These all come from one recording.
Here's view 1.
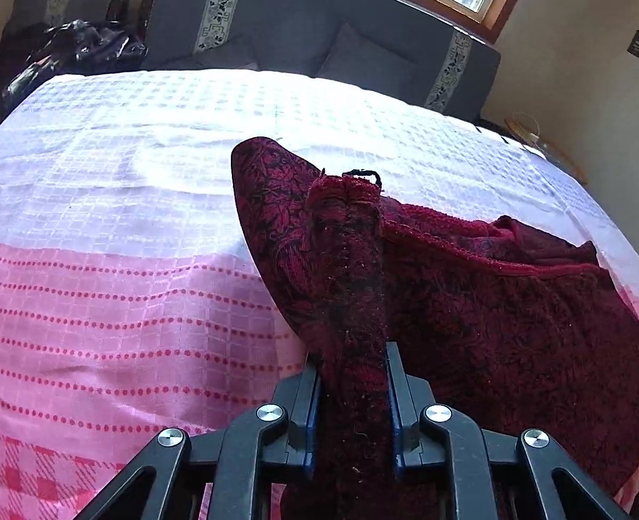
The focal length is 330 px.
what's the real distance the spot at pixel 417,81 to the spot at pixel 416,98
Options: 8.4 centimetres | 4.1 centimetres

8.4 centimetres

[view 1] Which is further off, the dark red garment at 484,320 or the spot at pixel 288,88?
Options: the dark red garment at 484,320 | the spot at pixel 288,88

the spot at pixel 288,88

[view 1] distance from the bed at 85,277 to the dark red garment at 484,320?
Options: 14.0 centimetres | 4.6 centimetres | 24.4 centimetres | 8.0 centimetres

24.4 centimetres

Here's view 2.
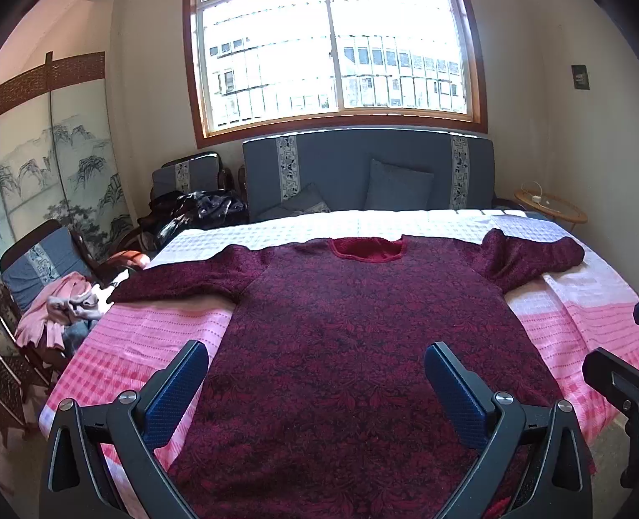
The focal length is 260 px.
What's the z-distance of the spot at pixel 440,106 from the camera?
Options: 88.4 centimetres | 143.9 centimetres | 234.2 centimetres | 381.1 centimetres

143.9 centimetres

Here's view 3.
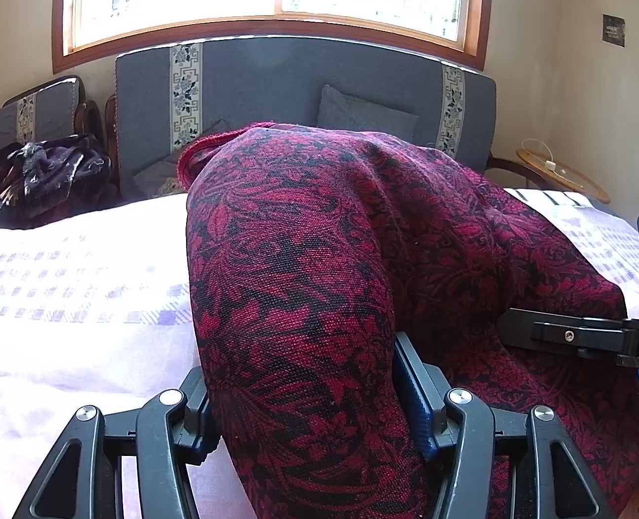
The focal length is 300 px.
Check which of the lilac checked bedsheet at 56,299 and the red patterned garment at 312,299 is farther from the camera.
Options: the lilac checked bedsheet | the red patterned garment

the lilac checked bedsheet

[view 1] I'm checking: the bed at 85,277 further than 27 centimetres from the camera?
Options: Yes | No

No

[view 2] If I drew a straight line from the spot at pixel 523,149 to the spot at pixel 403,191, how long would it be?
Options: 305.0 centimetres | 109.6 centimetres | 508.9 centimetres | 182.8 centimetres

109.6 centimetres

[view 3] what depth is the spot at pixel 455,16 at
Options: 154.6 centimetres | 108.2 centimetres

108.2 centimetres

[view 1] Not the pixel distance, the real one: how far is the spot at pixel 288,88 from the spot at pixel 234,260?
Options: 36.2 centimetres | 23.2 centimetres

36.2 centimetres

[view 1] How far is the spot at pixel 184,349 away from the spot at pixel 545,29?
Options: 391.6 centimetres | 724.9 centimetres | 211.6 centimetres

211.6 centimetres

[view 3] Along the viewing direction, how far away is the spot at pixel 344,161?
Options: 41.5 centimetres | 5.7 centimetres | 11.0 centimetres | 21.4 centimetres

11.0 centimetres

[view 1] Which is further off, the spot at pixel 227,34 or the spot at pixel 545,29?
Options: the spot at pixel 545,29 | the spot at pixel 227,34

the spot at pixel 545,29

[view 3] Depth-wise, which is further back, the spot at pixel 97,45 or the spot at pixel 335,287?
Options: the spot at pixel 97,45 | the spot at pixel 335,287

the spot at pixel 97,45

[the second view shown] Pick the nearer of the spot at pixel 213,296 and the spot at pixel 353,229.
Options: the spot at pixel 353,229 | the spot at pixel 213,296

the spot at pixel 213,296

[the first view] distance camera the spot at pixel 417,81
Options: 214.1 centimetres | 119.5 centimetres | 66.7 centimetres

119.5 centimetres

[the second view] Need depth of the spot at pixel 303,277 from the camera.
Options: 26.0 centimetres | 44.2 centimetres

44.2 centimetres

